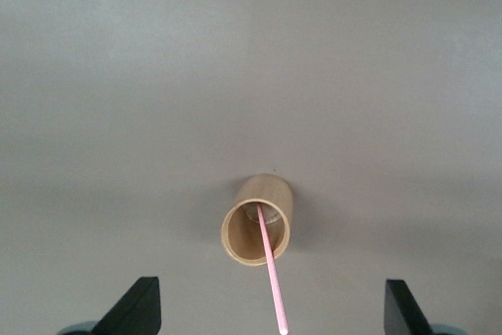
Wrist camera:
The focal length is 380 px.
Which direction, left or right, would the tan cup travel in this view if relocated farther from the gripper on the same side?
a: right b: left
-> b
Would an arrow drawn from the gripper pointing toward the tan cup aim to the left or right?
a: left b: right
-> a
